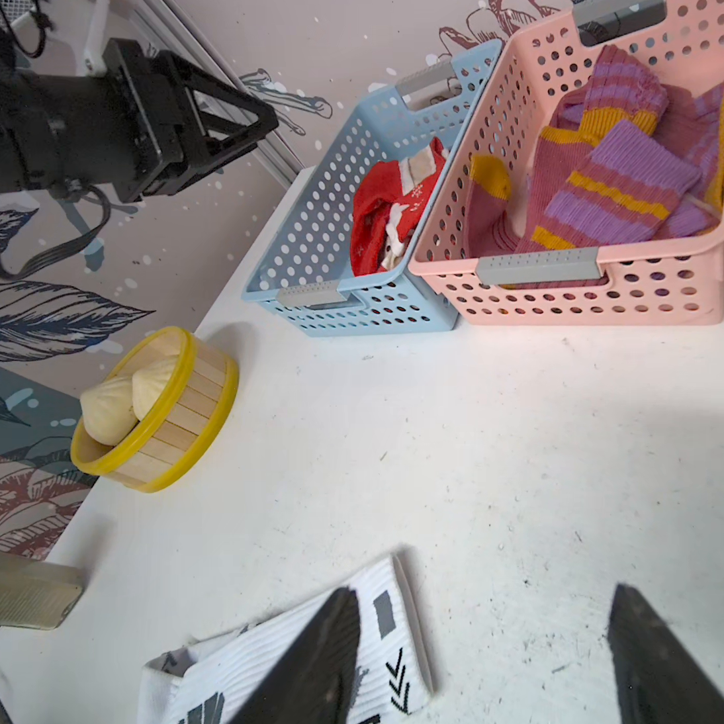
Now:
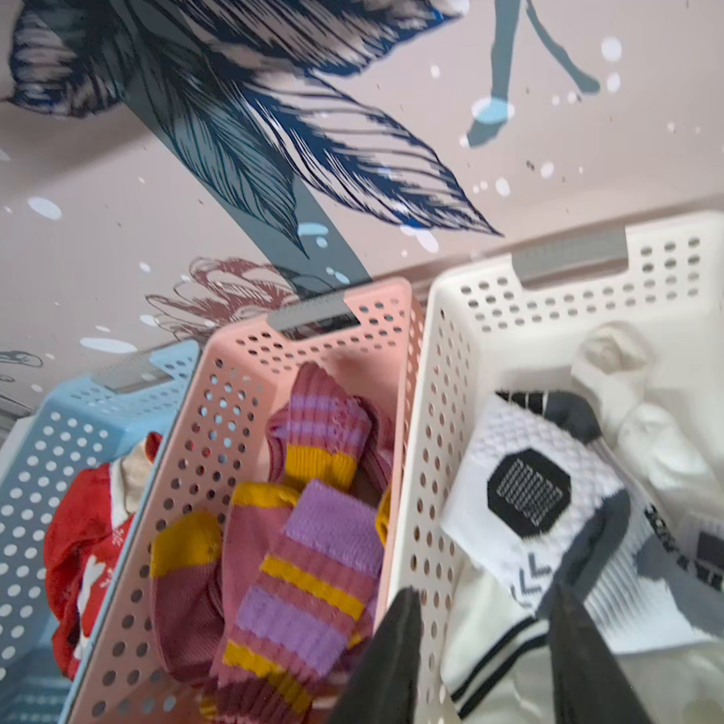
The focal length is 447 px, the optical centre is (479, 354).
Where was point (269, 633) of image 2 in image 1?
[573, 222]
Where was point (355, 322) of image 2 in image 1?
[659, 14]
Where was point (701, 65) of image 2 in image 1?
out of view
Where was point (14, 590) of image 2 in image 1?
[326, 237]
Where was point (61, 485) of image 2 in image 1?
[357, 177]
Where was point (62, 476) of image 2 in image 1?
[358, 171]
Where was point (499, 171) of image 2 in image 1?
out of view
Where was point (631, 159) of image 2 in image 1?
out of view
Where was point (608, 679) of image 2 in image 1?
on the gripper
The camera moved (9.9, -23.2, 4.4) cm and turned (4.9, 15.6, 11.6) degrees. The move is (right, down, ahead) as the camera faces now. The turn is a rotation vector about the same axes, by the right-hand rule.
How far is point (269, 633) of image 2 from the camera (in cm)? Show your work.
Match in image 1: (573, 222)
Lens distortion: small, but non-square pixels can throw off triangulation
Estimated depth ≈ 28.9 cm
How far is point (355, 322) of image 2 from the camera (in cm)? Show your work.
Match in image 1: (659, 14)
Lens distortion: small, but non-square pixels can throw off triangulation
Estimated depth ≈ 39.6 cm
